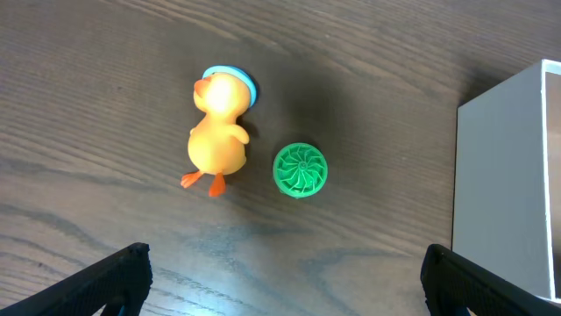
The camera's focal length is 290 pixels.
Q: Suppose the photo is turned upside down. Does the green toy end up nearer the bottom than the duck?
A: no
Q: With pixel x growing to the right, is the duck's x-coordinate larger or smaller than the gripper's in the camera image?
A: smaller
Q: Gripper's leading side when heading for the duck, camera view: left or right?
A: left
